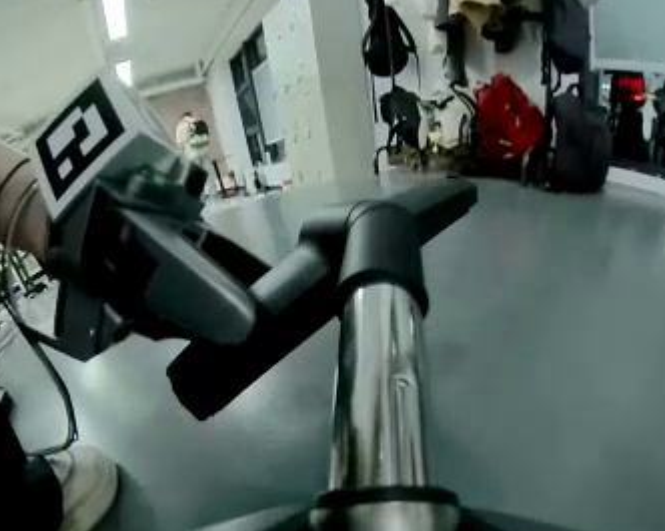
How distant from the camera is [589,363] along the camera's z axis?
0.820 ft

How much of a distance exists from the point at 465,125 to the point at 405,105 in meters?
0.42

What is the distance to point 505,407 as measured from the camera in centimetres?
22.8

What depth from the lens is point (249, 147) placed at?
19.528 ft

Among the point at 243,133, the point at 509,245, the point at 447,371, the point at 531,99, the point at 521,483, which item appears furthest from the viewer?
the point at 243,133

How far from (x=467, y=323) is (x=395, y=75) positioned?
220.6cm

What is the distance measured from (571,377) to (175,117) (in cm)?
740.4

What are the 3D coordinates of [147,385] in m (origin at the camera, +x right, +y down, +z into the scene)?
(-0.266, 0.152, 0.374)

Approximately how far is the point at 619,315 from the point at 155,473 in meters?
0.62

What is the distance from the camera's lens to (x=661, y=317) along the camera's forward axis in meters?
0.29

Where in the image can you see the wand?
[381, 381]

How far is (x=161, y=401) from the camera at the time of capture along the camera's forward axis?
0.34 metres

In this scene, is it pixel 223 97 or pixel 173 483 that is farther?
pixel 223 97

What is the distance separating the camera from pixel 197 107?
20.005 feet

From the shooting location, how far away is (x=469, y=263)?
534 millimetres

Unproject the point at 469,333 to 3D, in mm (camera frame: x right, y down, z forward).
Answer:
(172, 80, 343)

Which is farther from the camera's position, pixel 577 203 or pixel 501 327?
pixel 577 203

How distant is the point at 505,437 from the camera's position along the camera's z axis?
200 mm
